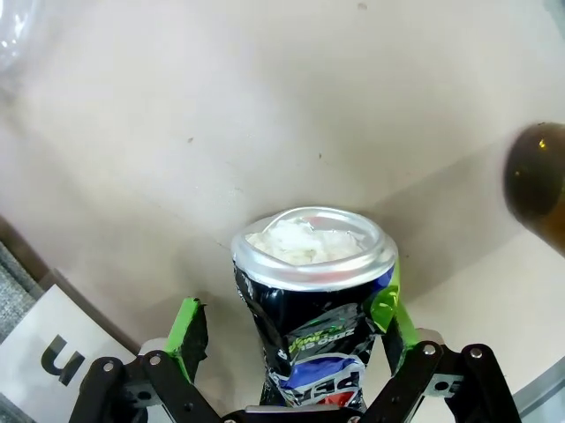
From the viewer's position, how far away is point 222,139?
0.405ft

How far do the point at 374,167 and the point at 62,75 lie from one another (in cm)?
14.6

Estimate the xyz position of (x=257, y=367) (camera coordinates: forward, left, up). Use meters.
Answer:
(0.173, 0.015, -0.088)

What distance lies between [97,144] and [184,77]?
5.0 centimetres

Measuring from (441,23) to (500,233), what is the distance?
10.5 cm

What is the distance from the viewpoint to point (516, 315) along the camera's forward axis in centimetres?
15.9

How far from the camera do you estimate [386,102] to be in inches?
4.59

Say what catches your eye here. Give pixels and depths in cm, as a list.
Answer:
- crumpled black can [313,300]: 9.2 cm

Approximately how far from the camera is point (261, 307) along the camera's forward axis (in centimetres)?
9.7

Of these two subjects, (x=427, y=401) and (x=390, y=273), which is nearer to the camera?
(x=390, y=273)

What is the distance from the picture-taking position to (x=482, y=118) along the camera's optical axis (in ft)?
0.38

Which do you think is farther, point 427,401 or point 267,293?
point 427,401

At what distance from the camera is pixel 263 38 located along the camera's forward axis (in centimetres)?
10.8

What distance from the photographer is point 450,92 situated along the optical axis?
113mm

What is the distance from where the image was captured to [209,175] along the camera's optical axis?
5.10 inches

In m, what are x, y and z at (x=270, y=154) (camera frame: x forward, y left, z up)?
(0.126, 0.005, 0.025)

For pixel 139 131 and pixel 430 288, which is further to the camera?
pixel 430 288

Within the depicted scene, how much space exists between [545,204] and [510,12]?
0.09 meters
